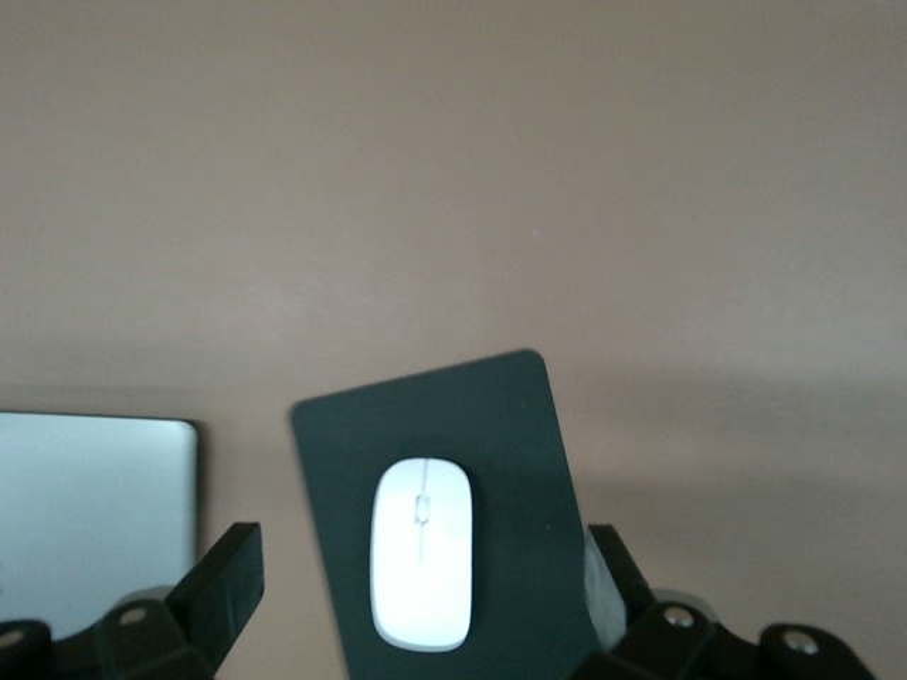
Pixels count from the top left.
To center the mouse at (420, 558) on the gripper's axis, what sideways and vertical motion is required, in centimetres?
1.2cm left, then 7.3cm down
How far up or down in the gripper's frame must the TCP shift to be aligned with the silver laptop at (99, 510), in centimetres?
5.9cm down
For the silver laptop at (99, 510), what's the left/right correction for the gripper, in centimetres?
22.0cm left
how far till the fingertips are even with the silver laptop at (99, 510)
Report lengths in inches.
7.1in
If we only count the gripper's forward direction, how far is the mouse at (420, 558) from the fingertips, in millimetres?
145mm
